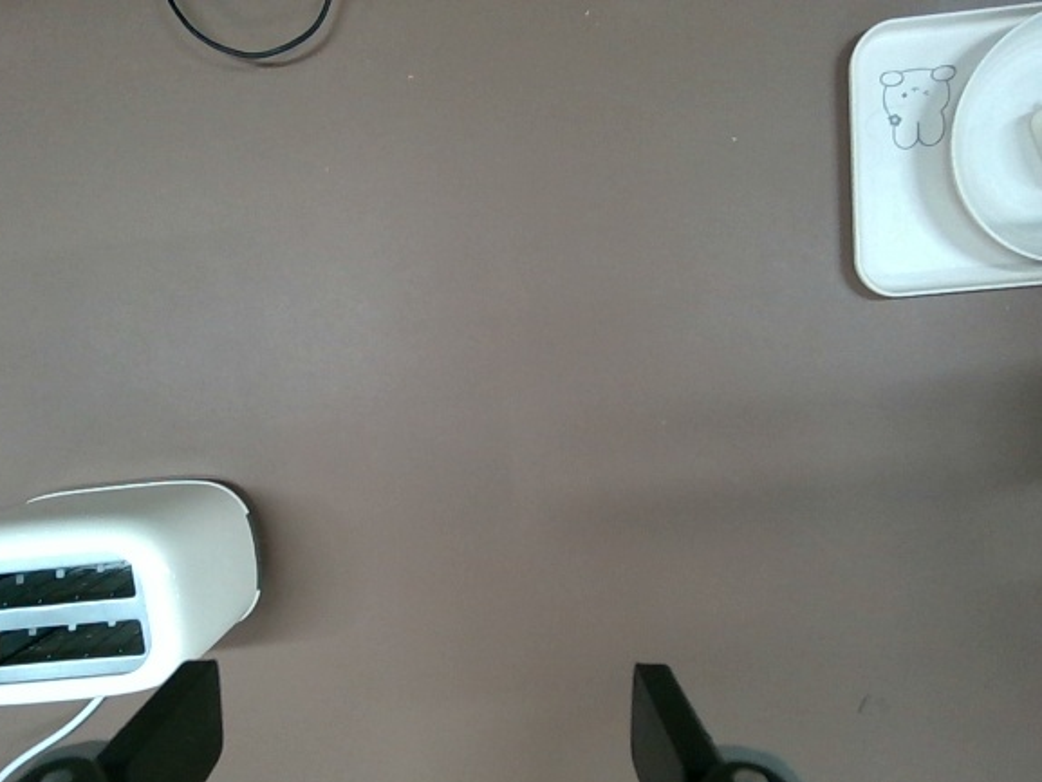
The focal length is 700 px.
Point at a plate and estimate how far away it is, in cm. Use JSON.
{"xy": [995, 154], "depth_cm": 57.2}
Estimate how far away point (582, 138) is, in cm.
58.9
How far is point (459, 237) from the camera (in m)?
0.60
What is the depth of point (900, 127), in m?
0.58
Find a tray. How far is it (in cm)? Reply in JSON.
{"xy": [920, 244], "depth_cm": 58.2}
